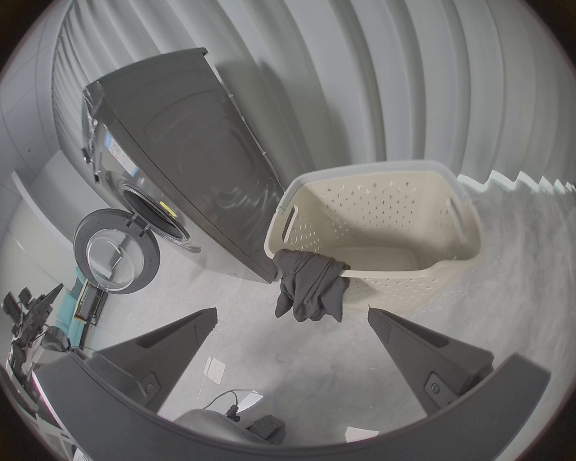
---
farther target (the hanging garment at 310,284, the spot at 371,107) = spot at 371,107
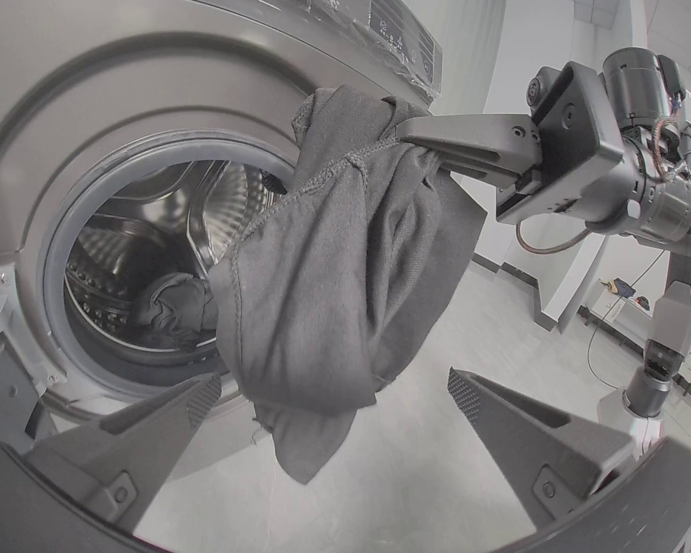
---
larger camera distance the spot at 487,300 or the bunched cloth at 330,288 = spot at 487,300
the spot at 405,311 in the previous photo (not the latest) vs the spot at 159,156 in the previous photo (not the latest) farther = spot at 405,311 in the previous photo (not the latest)
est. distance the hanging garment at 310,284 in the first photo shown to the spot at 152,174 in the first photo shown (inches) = 15.6
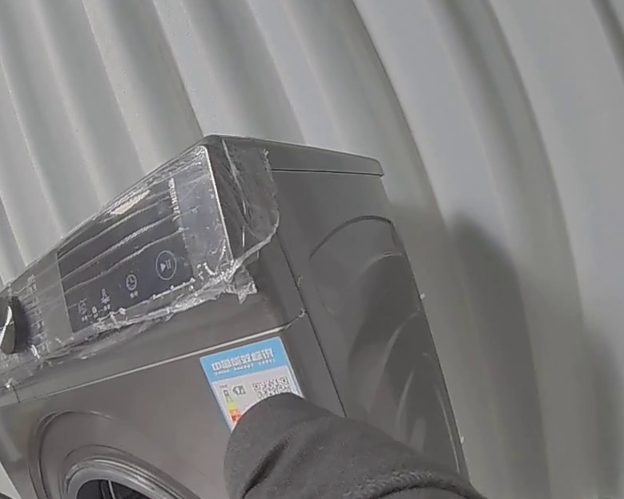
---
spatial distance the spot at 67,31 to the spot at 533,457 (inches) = 60.2
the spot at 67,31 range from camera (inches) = 38.8
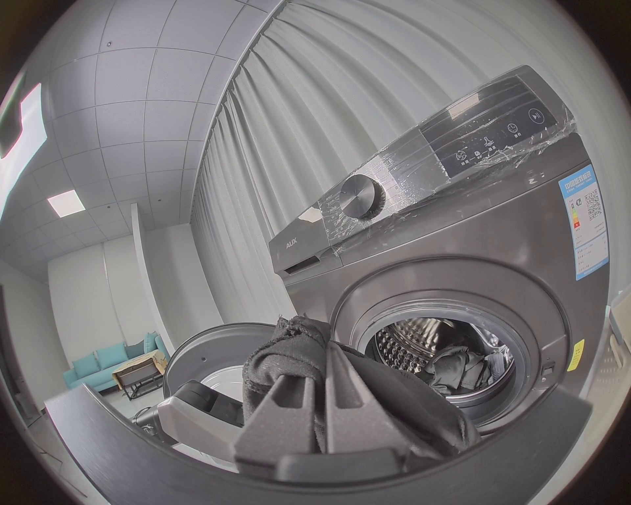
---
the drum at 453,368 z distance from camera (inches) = 11.6
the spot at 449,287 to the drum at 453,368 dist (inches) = 12.1
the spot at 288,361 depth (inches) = 2.5
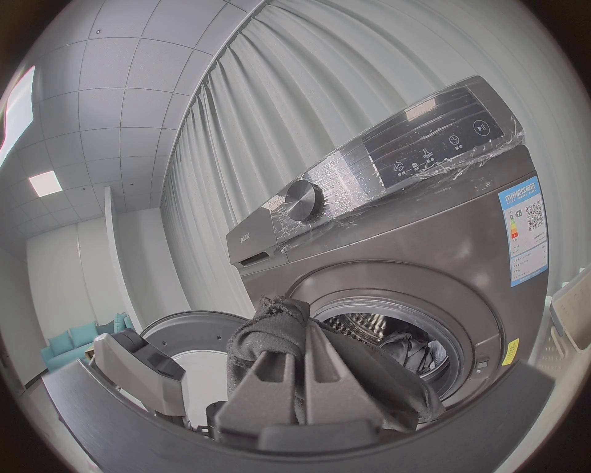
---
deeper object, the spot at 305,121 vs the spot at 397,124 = spot at 305,121
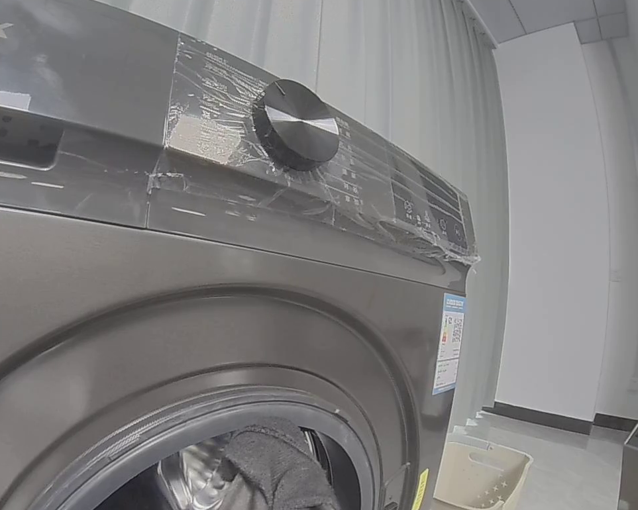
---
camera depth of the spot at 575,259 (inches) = 84.2
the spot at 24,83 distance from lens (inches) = 4.4
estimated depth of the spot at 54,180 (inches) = 5.0
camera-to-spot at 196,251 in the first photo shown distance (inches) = 24.7
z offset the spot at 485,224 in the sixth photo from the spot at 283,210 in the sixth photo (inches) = 74.4
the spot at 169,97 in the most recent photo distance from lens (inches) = 6.4
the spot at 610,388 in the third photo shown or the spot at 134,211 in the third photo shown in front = spot at 134,211 in the third photo shown
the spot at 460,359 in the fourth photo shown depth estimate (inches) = 12.1
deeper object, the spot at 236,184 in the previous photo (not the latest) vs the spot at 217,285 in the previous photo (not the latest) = spot at 217,285 in the previous photo (not the latest)
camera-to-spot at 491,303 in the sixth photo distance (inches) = 85.6
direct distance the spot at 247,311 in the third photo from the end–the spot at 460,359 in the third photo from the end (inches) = 87.3
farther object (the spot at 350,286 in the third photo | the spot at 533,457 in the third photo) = spot at 533,457 in the third photo
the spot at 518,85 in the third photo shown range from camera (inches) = 28.1
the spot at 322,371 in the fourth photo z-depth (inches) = 2.5
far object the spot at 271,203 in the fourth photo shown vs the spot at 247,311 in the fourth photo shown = spot at 247,311 in the fourth photo shown
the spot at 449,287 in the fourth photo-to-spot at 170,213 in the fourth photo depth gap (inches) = 115.3
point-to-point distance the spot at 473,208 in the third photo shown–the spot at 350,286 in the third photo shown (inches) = 18.3
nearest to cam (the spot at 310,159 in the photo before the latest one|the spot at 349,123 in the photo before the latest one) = spot at 349,123 in the photo before the latest one
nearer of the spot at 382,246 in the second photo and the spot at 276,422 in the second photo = spot at 382,246 in the second photo
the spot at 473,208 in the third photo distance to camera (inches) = 28.9
